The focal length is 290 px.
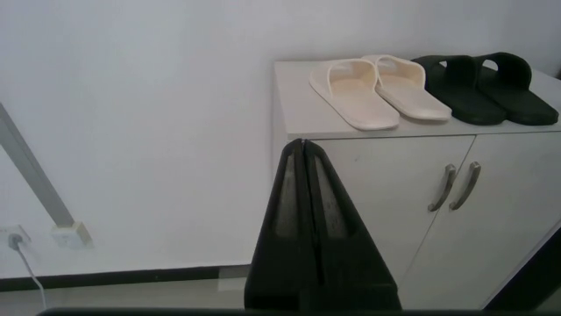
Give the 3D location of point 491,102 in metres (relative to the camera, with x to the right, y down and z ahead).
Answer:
(0.270, -0.076, 0.356)

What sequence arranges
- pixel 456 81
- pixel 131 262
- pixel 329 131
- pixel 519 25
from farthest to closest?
pixel 131 262, pixel 519 25, pixel 456 81, pixel 329 131

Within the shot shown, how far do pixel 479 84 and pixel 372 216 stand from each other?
23.7 cm

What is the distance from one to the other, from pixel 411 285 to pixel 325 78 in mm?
441

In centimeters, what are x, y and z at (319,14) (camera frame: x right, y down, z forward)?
(6.8, -25.0, 47.8)

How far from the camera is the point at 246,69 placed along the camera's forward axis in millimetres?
515

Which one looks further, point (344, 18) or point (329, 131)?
point (344, 18)

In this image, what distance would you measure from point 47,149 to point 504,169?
786 mm

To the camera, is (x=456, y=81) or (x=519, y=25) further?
(x=519, y=25)

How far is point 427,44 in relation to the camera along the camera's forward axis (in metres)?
0.53

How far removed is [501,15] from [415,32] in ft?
0.54

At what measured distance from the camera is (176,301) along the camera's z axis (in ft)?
2.61

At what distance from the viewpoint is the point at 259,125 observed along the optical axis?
1.901ft

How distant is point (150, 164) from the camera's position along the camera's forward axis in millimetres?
603

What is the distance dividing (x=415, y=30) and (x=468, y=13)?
0.327 ft

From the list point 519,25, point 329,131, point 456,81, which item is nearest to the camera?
point 329,131

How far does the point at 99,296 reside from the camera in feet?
2.61

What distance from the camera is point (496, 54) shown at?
0.40 m

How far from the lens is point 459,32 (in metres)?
0.52

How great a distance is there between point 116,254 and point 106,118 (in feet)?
1.35

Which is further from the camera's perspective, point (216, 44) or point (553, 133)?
point (216, 44)

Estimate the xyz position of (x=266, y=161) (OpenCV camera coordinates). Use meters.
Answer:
(-0.027, -0.002, 0.627)

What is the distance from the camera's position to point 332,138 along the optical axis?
0.31 metres
